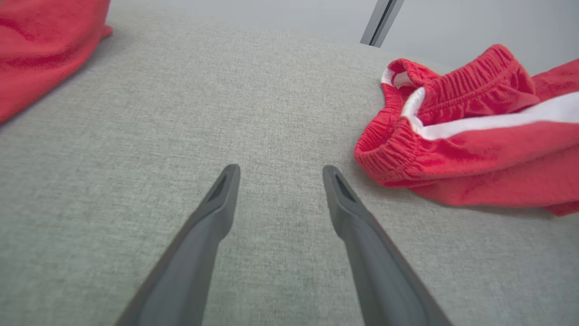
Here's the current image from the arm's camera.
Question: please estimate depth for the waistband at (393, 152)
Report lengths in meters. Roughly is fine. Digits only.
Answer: 0.12

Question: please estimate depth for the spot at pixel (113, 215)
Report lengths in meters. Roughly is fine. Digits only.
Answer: 0.11

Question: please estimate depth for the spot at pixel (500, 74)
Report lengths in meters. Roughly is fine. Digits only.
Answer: 0.13

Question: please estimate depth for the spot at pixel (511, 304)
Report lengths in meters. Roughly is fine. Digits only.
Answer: 0.12

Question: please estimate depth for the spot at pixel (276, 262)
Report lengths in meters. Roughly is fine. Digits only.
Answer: 0.11

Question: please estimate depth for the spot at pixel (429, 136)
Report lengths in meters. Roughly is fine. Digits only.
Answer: 0.12

